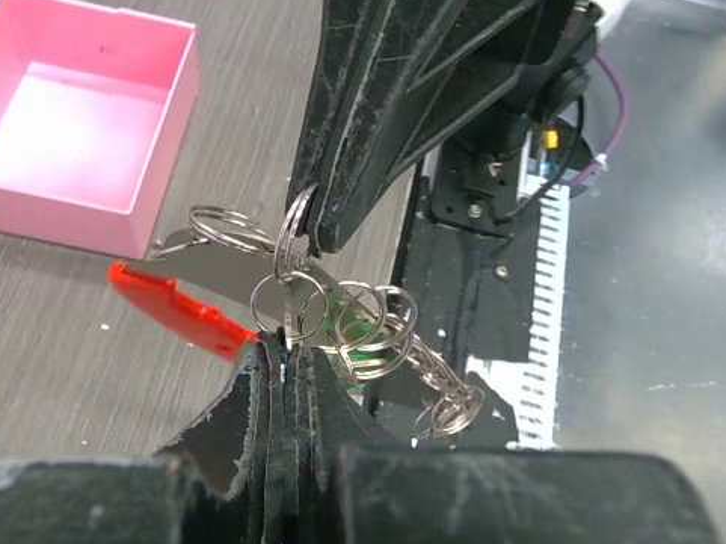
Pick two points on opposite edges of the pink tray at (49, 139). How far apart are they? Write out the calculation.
Physical size ~ 17.8 cm
Opposite edges: (27, 236), (77, 1)
Size in the image = sqrt((77 - 27)**2 + (236 - 1)**2) = 240 px
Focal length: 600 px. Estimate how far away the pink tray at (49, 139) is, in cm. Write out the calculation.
Distance = focal length * physical size / size in the image = 600 * 17.8 / 240 = 44.5 cm
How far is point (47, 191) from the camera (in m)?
0.45
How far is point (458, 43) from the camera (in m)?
0.13
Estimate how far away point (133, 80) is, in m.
0.50
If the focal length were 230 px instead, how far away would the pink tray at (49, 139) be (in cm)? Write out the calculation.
Distance = focal length * physical size / size in the image = 230 * 17.8 / 240 = 17.1 cm
